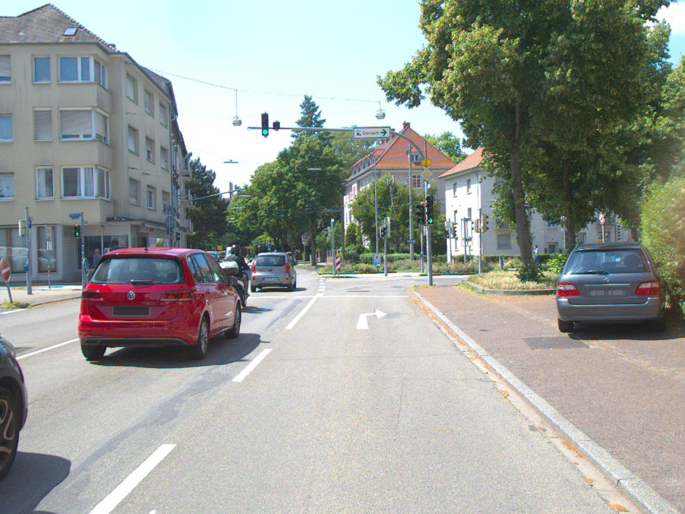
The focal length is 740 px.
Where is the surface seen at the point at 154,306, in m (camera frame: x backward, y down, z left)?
(-10.46, 0.64, 2.60)

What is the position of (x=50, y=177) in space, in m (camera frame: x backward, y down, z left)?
(-42.87, -4.27, 16.37)

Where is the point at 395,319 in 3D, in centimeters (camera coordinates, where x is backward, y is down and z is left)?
(-1736, 138, -124)

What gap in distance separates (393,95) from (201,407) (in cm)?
1792

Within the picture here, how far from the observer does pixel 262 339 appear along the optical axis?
13.5m

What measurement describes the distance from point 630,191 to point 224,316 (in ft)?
70.0

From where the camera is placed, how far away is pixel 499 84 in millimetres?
20411

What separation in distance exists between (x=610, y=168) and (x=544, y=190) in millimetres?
4535

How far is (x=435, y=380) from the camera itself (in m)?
9.05

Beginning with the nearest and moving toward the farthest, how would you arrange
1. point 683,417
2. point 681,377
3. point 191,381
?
1. point 683,417
2. point 681,377
3. point 191,381

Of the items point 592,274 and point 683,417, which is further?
point 592,274

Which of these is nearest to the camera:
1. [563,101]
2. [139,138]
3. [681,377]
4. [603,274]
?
[681,377]

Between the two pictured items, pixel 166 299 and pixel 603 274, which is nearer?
pixel 166 299

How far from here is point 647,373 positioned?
28.3ft

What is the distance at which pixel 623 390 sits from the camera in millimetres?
7771

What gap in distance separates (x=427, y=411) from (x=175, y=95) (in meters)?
56.0

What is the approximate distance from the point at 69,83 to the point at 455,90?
27352mm

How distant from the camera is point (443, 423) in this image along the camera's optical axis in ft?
22.6

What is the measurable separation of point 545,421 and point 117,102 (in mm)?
40372

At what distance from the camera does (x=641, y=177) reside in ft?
91.1

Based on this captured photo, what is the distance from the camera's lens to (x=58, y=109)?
40.5 metres

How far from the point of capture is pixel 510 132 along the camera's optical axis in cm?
2351
